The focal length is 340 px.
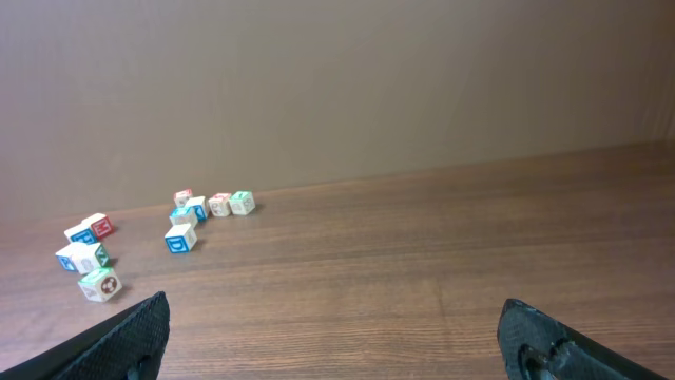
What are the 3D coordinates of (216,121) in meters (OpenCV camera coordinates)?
(-0.210, -0.120, 0.610)

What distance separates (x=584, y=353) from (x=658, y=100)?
0.73 metres

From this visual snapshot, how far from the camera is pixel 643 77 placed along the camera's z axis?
21.74 inches

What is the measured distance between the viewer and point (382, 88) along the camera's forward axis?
0.57 metres

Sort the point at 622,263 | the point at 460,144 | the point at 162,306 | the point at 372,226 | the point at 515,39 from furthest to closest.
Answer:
1. the point at 460,144
2. the point at 515,39
3. the point at 372,226
4. the point at 622,263
5. the point at 162,306

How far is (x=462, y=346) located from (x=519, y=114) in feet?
1.47

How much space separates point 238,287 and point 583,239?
0.41m

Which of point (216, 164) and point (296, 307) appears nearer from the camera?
point (296, 307)

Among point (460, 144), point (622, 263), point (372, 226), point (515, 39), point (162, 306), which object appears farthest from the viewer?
point (460, 144)

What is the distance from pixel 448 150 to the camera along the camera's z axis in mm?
618

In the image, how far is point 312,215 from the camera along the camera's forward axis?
21.39 inches

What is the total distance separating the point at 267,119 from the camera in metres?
0.60

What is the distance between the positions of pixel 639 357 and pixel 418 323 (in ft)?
0.54

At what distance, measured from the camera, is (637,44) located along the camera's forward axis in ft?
1.75

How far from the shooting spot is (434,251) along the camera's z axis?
0.41 m

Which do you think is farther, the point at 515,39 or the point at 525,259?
the point at 515,39

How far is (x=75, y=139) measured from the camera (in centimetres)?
63.4

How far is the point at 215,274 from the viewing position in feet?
1.45

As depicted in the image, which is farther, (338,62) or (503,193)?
(338,62)

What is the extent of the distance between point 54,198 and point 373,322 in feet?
2.35

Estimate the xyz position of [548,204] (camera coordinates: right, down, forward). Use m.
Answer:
(0.295, 0.021, 0.467)

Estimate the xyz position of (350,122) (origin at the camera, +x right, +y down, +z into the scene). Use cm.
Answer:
(2.9, -11.6, 60.3)

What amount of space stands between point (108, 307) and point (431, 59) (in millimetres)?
579
